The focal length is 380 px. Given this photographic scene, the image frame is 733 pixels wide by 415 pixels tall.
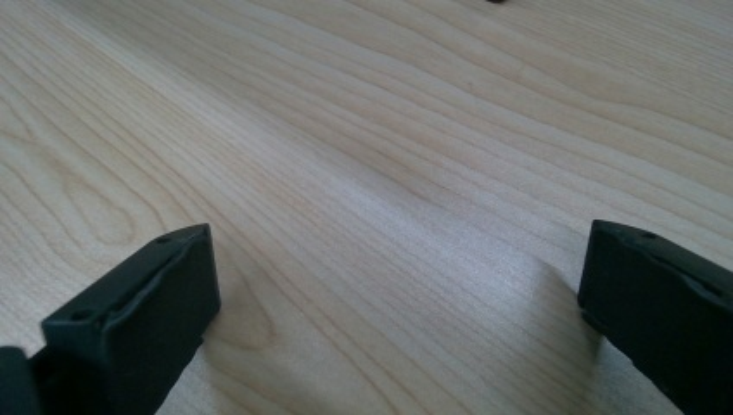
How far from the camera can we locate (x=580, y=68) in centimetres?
14.6

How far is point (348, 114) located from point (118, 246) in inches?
3.34

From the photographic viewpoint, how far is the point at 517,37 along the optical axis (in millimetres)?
153

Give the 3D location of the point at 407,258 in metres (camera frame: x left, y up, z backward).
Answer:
(-0.012, -0.015, -0.112)

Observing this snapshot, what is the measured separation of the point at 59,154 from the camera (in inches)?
4.98

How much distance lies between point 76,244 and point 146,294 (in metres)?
0.074

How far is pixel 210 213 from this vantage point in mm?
118

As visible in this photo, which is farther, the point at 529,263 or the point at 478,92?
the point at 478,92

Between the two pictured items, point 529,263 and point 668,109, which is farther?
point 668,109

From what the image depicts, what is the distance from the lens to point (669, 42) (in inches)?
6.03

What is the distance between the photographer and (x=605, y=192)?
0.122 m

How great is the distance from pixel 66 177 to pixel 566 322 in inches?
6.34

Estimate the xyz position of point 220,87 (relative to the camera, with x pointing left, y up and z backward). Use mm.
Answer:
(54, 45, -140)

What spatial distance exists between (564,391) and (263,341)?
0.263 feet

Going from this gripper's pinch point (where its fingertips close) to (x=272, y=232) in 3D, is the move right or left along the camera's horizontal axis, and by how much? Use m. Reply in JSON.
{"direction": "left", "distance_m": 0.038}

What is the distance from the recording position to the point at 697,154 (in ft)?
0.423

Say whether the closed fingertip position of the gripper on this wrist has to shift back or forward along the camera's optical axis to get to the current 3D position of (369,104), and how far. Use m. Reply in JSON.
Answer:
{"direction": "forward", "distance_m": 0.025}

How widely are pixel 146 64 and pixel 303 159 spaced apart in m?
0.077

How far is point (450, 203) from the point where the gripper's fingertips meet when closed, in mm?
21

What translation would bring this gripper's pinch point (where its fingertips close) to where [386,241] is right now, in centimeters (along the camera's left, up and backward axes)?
(0.3, -0.4, -0.2)

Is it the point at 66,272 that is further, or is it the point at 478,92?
the point at 478,92

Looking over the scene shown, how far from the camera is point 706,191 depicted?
12.3 centimetres

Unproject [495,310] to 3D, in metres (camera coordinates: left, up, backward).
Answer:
(-0.036, -0.029, -0.106)

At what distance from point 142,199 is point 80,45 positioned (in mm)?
81

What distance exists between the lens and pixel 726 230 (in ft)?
0.382
